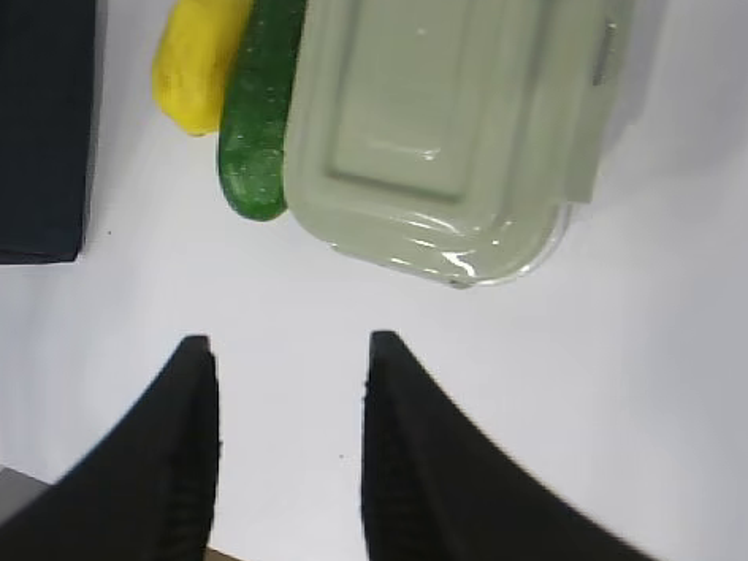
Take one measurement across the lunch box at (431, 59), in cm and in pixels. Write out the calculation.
True span ≈ 10.4 cm
Opposite edges: (301, 37), (615, 91)
Span in pixels = √((615 - 301)² + (91 - 37)²) = 319 px
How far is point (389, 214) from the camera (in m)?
0.245
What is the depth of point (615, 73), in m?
0.221
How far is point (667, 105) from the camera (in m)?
0.250
